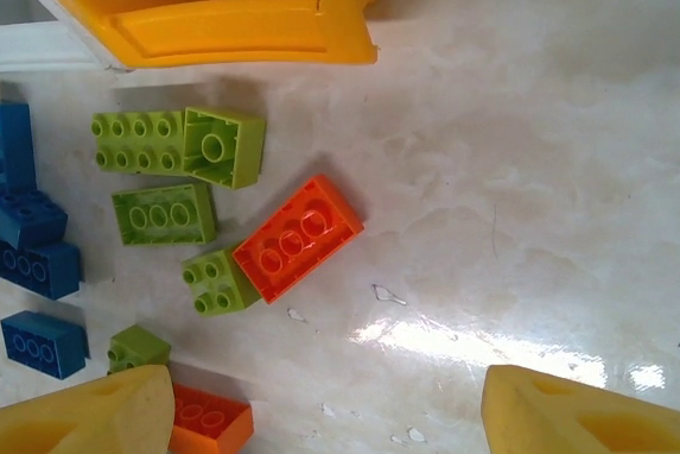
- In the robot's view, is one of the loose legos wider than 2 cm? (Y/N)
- Y
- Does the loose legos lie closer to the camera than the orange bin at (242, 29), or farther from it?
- Farther
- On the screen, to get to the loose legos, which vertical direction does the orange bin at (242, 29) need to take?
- Down
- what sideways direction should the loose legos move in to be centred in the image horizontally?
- Right
